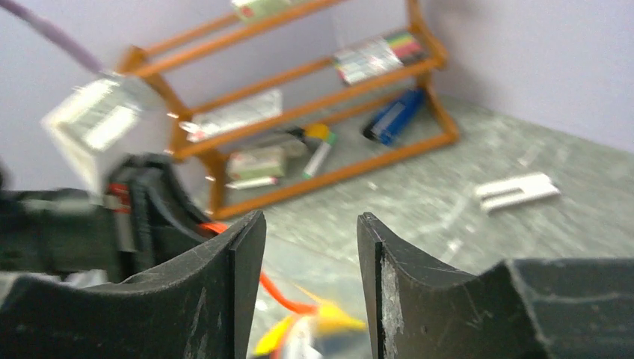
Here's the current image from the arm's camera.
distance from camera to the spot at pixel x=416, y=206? Approximately 54.0 centimeters
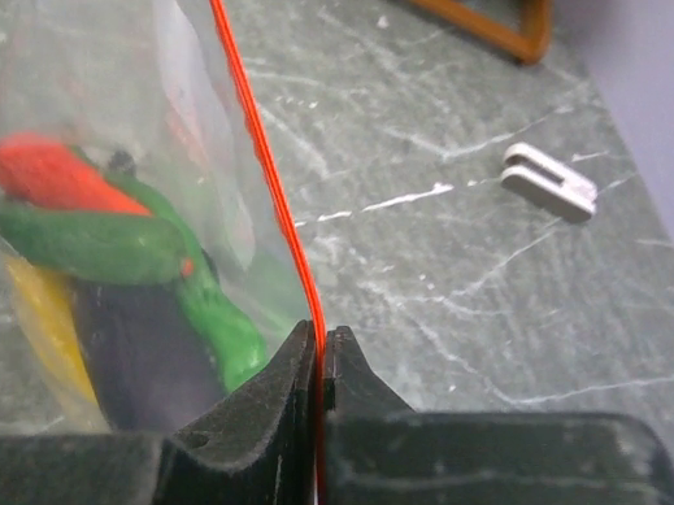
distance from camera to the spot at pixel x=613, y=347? Approximately 53.4 centimeters
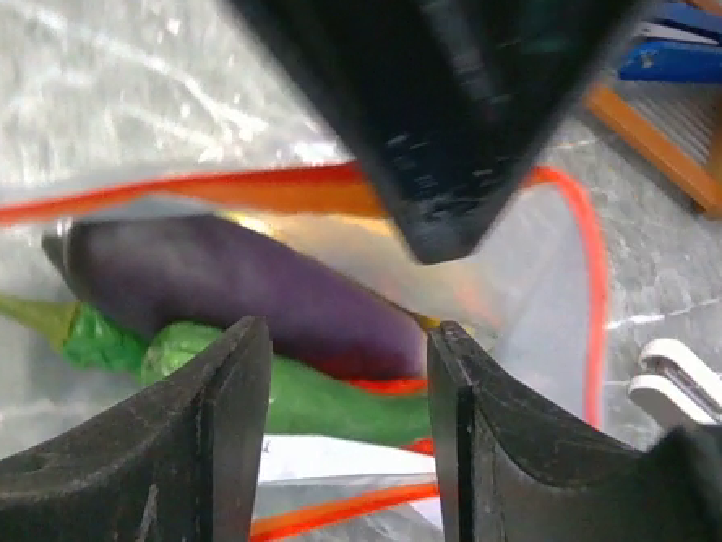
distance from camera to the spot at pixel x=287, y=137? Approximately 37.6 centimeters
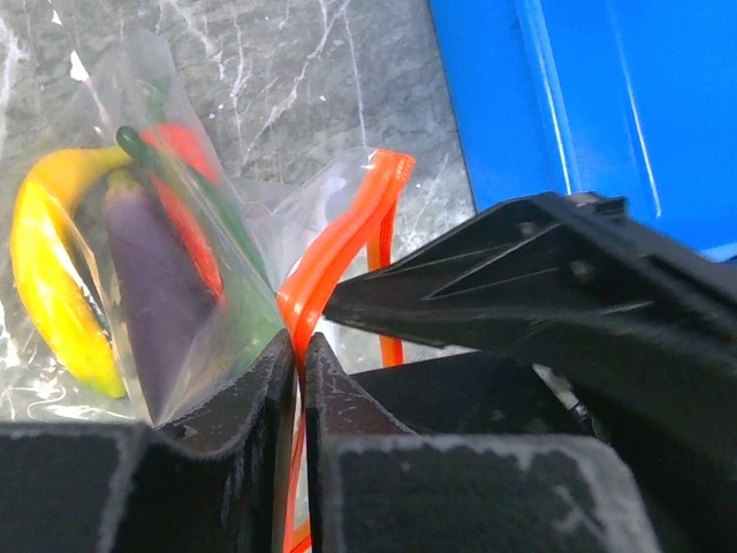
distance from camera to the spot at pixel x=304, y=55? Approximately 39.7 centimeters
